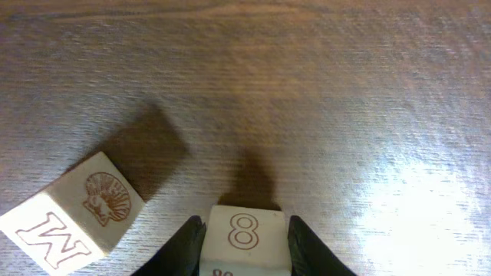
shift to point the gripper at the small pale natural-wood alphabet cube at 67,225: left by 5.8 cm, then up by 1.1 cm
camera-to-small pale natural-wood alphabet cube at 67,225 distance: 8.1 cm
